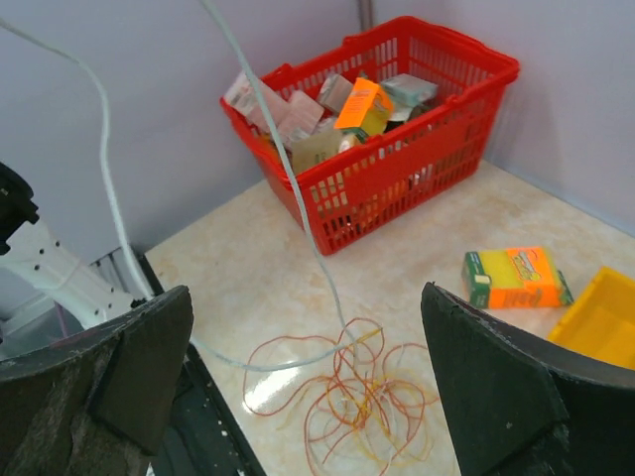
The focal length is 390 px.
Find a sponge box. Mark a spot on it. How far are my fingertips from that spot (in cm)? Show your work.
Where the fingertips would meet: pixel (307, 294), depth: about 14.9 cm
Sponge box: pixel (514, 277), depth: about 58.1 cm
Ahead = object depth - fingertip depth = 58.1 - 14.9 = 43.2 cm
Right of the fingertips: about 30.0 cm
Down from the fingertips: about 3.4 cm
Total distance = sqrt(ahead^2 + right^2 + down^2) = sqrt(43.2^2 + 30.0^2 + 3.4^2) = 52.7 cm
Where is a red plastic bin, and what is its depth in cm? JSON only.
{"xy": [373, 182], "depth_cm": 65.1}
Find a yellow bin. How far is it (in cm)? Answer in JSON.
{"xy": [596, 327], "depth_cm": 57.4}
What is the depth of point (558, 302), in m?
0.597
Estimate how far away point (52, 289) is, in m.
0.478
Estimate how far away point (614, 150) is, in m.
0.626
